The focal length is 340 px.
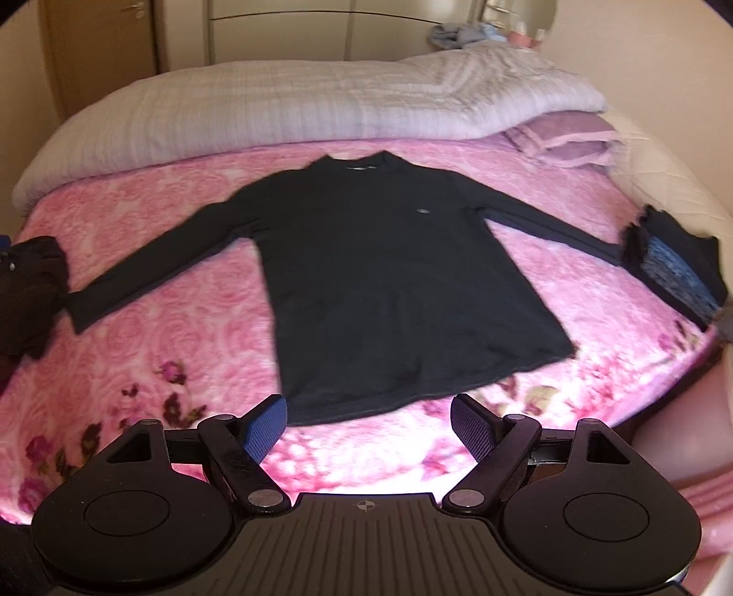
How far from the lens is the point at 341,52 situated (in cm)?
166.1

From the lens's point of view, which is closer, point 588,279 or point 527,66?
point 588,279

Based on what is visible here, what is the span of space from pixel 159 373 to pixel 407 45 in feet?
7.664

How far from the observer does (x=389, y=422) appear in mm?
434

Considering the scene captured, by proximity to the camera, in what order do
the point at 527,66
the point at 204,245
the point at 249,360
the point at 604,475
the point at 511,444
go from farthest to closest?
the point at 527,66, the point at 204,245, the point at 249,360, the point at 511,444, the point at 604,475

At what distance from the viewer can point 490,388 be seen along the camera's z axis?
47.6 centimetres

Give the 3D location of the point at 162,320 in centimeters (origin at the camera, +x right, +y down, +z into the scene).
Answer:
(-33.2, 1.0, 48.1)

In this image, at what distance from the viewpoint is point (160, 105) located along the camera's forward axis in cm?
69.0

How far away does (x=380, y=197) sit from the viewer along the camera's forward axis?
0.705 meters

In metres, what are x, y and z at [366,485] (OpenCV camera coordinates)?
(0.002, 0.214, 0.384)

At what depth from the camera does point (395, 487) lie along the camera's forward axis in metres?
0.387

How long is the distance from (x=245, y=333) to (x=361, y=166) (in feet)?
1.671

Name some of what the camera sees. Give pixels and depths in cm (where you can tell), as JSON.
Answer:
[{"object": "mauve pillow", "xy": [567, 137], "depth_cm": 83.7}, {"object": "dark crumpled garment", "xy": [32, 293]}, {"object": "rolled pale duvet", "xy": [275, 114], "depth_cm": 73.4}, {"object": "pink flowered bedspread", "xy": [151, 339], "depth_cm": 45.8}]

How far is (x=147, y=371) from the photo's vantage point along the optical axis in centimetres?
42.8

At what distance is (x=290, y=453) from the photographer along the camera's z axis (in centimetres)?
39.6

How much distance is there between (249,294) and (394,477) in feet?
1.170

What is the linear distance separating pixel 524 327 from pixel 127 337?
2.224ft
